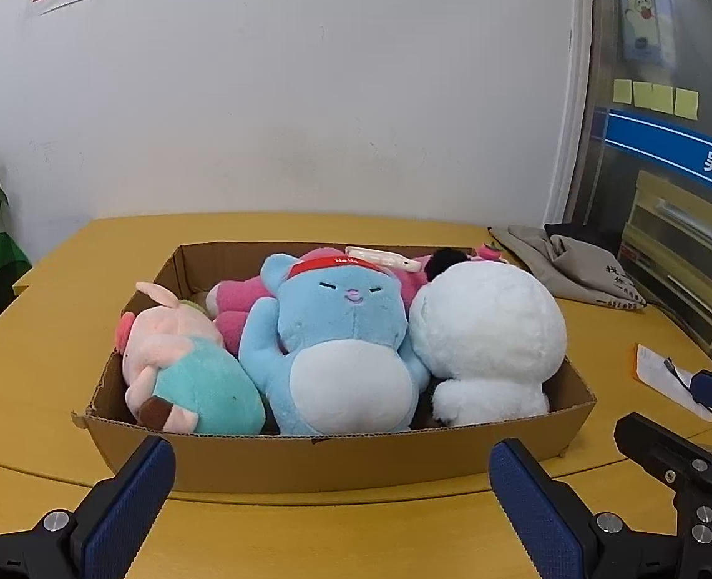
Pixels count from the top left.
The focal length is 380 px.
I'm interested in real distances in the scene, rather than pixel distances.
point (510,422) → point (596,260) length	0.698 m
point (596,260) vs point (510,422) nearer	Point (510,422)
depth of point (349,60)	0.809 m
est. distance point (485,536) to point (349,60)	0.943 m
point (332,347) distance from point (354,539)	0.156 m
